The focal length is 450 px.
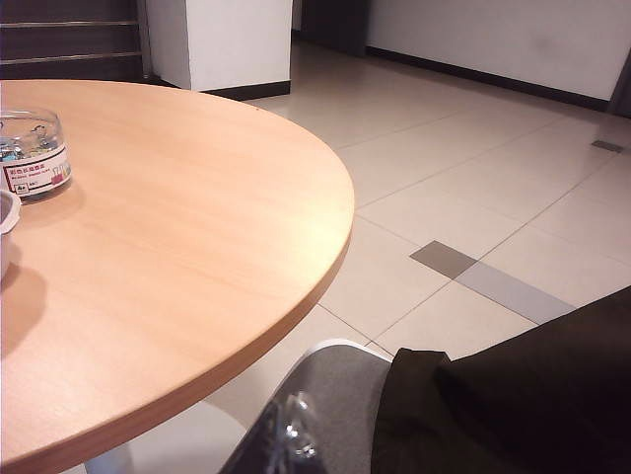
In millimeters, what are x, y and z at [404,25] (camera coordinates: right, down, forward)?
(907, -2281, 4890)

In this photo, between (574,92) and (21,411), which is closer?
(21,411)

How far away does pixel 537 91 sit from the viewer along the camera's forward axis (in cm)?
425.5

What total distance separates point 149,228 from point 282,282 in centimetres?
14.6

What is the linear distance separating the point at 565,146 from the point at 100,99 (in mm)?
3057

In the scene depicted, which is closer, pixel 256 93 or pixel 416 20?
pixel 256 93

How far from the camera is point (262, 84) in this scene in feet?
11.40

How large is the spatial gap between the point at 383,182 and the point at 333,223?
1911 mm

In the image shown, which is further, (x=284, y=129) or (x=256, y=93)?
(x=256, y=93)

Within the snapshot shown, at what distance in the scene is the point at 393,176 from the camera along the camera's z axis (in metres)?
2.39

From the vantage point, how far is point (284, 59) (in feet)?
11.54

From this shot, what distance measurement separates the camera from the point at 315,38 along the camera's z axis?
5.57 m

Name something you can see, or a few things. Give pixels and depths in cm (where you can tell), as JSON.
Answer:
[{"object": "clip box", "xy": [32, 152], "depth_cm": 42.3}, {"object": "dark cloth", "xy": [513, 394]}, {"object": "grey chair seat", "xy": [334, 394]}, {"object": "paper box", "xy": [5, 232], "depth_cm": 30.3}]

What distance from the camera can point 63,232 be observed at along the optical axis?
39.9 cm

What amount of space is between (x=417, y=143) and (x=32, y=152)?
2650 mm

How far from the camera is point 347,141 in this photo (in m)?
2.80

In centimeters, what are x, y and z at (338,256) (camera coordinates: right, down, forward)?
(1.6, 1.9, 40.5)

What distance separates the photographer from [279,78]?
3565 mm
